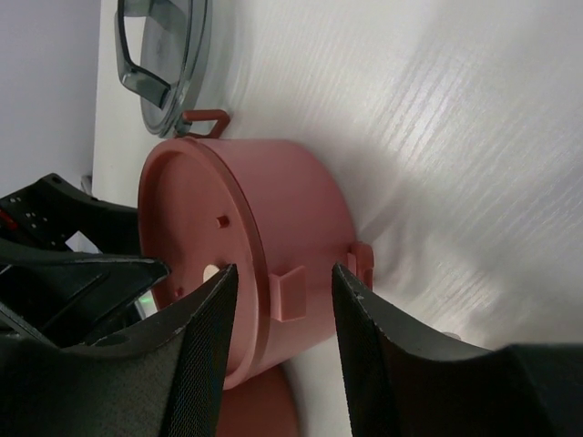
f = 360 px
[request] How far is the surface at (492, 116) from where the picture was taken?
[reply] ~139 mm.
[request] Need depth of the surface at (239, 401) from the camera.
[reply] ~235 mm.
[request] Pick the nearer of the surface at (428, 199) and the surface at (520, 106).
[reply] The surface at (520, 106).
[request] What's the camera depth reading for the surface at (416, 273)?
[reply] ~174 mm.
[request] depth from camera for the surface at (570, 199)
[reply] ~124 mm.
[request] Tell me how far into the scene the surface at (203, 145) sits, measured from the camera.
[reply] ~181 mm.
